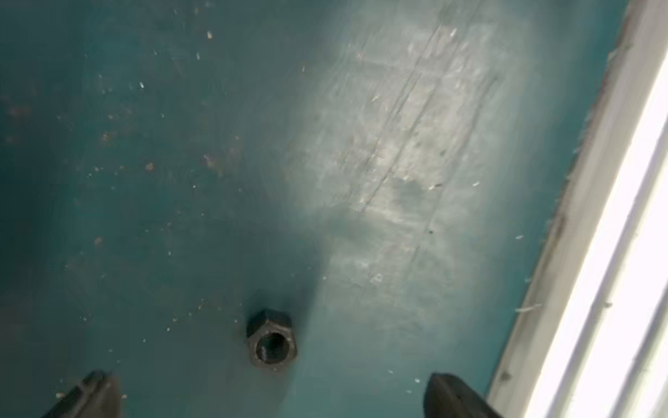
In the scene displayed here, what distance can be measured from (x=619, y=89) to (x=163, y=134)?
171mm

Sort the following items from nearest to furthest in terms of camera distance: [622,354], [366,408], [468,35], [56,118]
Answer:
1. [56,118]
2. [468,35]
3. [366,408]
4. [622,354]

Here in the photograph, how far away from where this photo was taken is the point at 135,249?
124 millimetres

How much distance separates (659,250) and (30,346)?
25.1cm

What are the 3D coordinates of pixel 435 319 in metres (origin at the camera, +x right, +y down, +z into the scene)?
(0.039, 0.041, 0.160)

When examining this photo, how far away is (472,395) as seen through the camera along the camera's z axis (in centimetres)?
9.2

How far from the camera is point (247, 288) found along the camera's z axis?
0.452 ft

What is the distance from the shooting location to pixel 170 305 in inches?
5.19

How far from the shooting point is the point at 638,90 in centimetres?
15.9

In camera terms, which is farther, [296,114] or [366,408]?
[366,408]

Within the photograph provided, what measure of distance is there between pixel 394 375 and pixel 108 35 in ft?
0.528

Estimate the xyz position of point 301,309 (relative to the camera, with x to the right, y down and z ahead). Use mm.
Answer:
(-14, 36, 145)

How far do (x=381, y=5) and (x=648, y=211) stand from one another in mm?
133

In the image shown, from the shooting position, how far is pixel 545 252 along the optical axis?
0.166 meters

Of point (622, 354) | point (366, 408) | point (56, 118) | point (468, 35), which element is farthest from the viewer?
point (622, 354)

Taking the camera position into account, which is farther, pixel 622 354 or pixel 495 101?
pixel 622 354

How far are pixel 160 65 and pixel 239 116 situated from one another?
3.1 centimetres

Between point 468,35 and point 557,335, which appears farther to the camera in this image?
point 557,335

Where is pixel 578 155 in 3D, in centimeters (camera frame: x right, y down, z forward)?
(9.2, -2.0, 16.0)

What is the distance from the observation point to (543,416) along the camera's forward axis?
0.182 meters

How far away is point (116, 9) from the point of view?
0.107 m

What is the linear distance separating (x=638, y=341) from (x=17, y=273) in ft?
0.824

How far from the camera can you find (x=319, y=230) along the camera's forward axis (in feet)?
0.460
